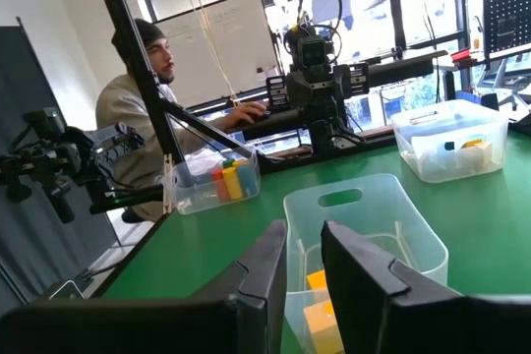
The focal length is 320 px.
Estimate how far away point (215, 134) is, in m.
0.748
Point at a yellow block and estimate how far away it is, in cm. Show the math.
Location: (230, 177)
Endpoints: (228, 169), (236, 199)
Apparent size = √((236 − 228)² + (199 − 169)²) = 31 px
True size ≈ 6.5 cm
Distance from the camera = focal length × true size / apparent size = 320 × 6.5 / 31 = 67.1 cm
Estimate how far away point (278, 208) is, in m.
0.575
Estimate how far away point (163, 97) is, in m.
0.732
